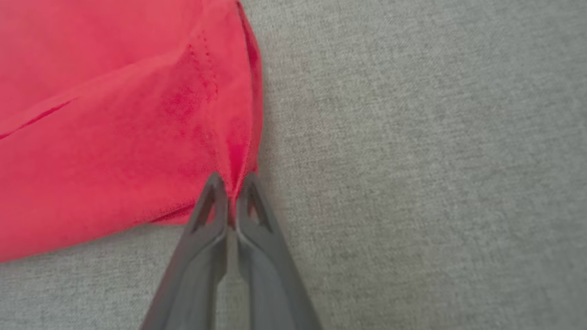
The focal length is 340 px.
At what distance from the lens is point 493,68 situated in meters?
0.120

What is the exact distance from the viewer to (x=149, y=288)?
0.103 meters

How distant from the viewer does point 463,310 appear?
94 mm

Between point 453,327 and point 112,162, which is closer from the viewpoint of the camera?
point 453,327

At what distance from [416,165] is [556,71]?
5.4cm

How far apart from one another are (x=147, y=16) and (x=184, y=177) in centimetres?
9.3

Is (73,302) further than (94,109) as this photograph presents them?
No

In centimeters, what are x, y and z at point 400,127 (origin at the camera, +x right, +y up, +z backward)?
(3.4, 1.2, -11.6)

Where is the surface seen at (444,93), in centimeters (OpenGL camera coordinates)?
(4.9, 2.3, -11.9)

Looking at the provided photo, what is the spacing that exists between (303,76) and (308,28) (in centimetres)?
2.4

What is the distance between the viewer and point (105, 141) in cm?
12.4

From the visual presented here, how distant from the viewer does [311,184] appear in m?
0.111

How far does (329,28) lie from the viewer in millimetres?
139

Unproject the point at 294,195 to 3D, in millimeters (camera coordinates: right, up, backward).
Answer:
(0, -10, -110)

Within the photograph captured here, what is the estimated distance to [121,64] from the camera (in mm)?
146

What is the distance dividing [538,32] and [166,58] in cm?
13.3

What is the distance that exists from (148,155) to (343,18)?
9.4cm

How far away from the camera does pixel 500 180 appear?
10.4 centimetres

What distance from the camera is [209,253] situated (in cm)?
7.3

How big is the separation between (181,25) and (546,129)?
5.64 inches

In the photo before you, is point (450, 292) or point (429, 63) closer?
point (450, 292)
